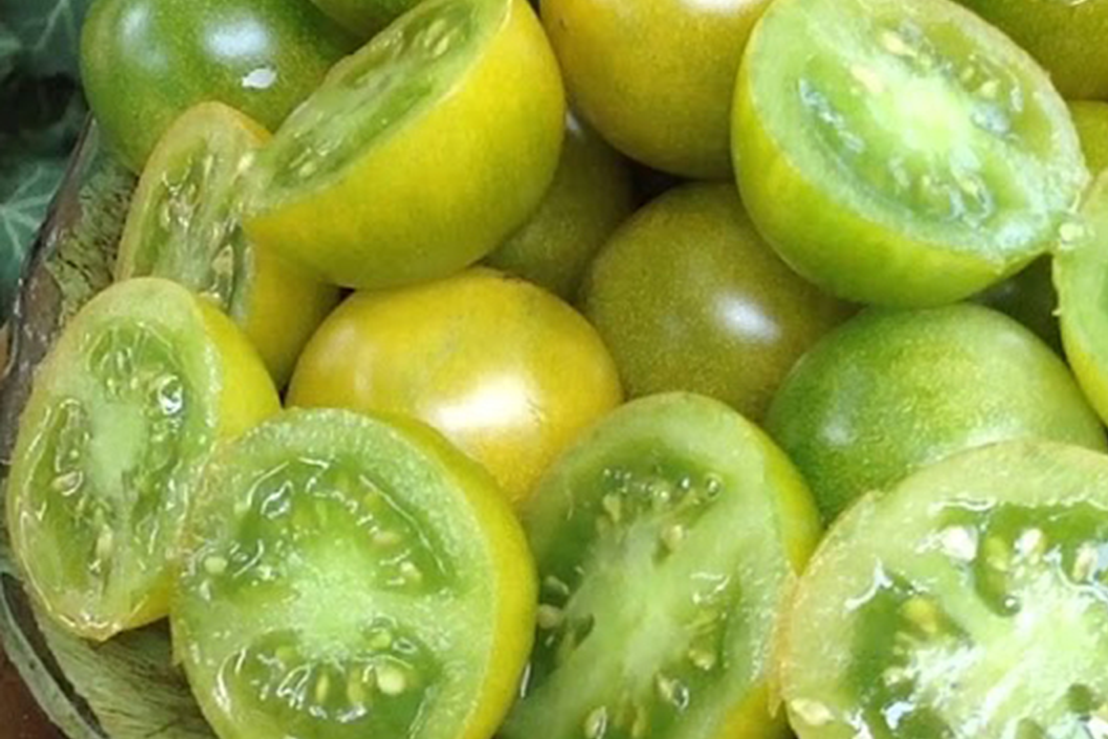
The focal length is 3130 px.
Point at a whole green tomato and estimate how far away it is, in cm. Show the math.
Position in the image: (702, 302)
Endpoints: (602, 248), (801, 354)
Apparent size = √((801 - 602)² + (354 - 248)²) = 225 px
Actual size ≈ 2.0 cm
Depth = focal length · actual size / apparent size = 3130 · 2.0 / 225 = 27.8 cm
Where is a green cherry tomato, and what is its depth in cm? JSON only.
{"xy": [1023, 666], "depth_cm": 24.4}
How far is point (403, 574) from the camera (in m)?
0.252
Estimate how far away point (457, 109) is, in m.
0.264
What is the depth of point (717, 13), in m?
0.273
